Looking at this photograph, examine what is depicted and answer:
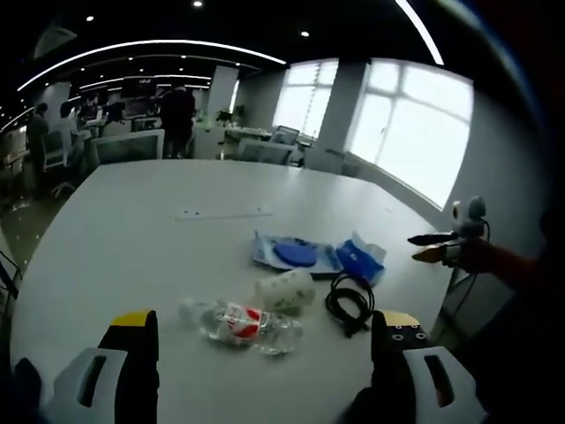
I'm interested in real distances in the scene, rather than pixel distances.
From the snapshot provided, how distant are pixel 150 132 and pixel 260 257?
93.6cm

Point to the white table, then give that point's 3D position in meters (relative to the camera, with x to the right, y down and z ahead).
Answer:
(132,220), at (-0.387, -0.011, 0.413)

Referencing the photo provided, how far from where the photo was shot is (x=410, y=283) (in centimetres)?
42.3

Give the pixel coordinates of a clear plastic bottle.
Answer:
(238, 325)

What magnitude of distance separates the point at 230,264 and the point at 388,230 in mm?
647

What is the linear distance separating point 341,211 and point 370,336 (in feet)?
1.677

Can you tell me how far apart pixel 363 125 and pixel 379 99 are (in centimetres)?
55.5

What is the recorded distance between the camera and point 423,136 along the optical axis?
5.254 feet

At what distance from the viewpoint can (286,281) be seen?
0.293 metres

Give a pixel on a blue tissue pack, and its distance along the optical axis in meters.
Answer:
(360, 259), 0.443 meters

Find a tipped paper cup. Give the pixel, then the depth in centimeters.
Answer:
(286,292), 28.7 centimeters

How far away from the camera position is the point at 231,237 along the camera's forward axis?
0.451 metres

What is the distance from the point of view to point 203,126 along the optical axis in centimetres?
276.0

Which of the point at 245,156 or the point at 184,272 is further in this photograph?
the point at 245,156

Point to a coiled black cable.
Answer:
(350, 300)

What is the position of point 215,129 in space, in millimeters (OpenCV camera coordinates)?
(-1000, -1656, 2873)

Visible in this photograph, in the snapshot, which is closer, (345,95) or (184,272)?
(184,272)

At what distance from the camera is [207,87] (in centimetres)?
411.1

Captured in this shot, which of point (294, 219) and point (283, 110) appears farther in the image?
point (283, 110)

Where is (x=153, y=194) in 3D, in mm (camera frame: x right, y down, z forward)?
(-406, -100, 538)

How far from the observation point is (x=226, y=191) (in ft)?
2.136

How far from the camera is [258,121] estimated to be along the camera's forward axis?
4.872 meters

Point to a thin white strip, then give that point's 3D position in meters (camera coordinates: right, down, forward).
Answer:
(221, 214), at (-0.150, -0.029, 0.527)
